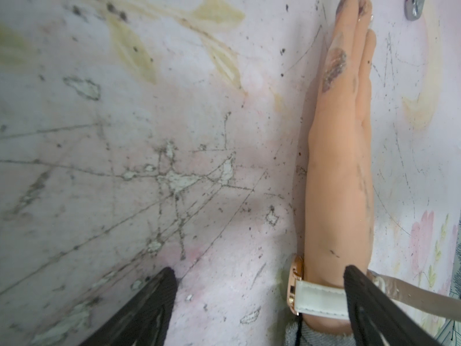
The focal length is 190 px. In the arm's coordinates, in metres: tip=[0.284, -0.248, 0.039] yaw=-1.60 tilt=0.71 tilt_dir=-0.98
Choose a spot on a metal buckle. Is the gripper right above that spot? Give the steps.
Metal buckle: pixel (296, 267)
Going straight down, the gripper lands at: (233, 255)
Offset right in the image ≈ 0.045 m
Offset up in the image ≈ -0.018 m
Image right, in the arm's axes = (cos(yaw), sin(yaw)) = (cos(-1.60), sin(-1.60)) = (-0.029, -1.000)
Image up, in the arm's axes = (-sin(yaw), cos(yaw)) = (1.000, -0.029)
Move = offset right · image right + offset up · image up = 0.045 · (-0.029, -1.000) + (-0.018) · (1.000, -0.029) = (-0.019, -0.044) m
Target = tip + move = (0.284, -0.248) + (-0.019, -0.044) = (0.265, -0.292) m
Distance to move = √((-0.019)² + (-0.044)²) = 0.048 m
Lined up (within 0.02 m)? 0.048 ≥ 0.02, so no
